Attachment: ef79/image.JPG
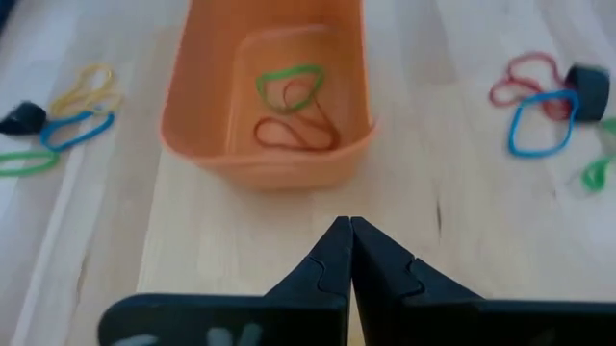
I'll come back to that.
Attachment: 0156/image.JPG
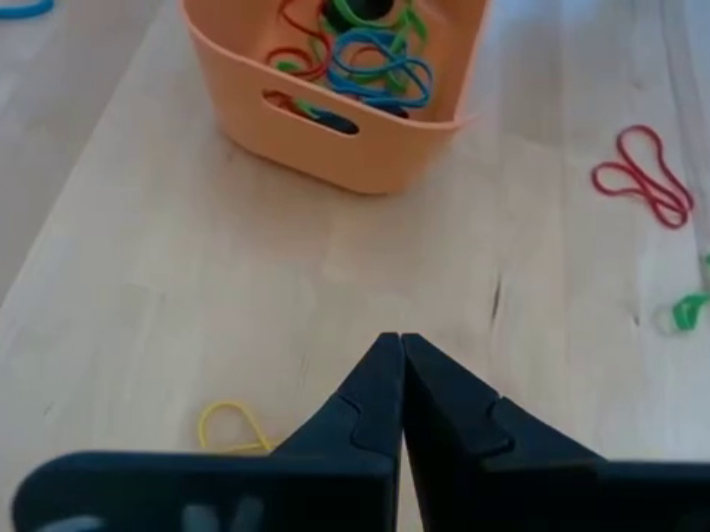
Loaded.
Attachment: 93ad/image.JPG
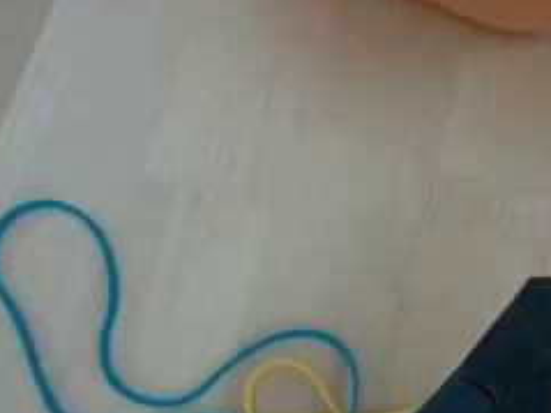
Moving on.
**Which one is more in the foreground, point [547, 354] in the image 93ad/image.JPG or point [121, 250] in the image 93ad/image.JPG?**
point [547, 354] in the image 93ad/image.JPG

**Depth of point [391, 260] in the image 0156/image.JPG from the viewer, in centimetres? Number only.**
26.3

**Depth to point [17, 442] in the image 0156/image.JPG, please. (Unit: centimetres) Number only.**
19.0

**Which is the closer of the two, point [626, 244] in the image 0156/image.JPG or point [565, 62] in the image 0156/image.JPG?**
point [626, 244] in the image 0156/image.JPG

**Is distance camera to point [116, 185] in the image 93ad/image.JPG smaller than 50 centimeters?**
yes

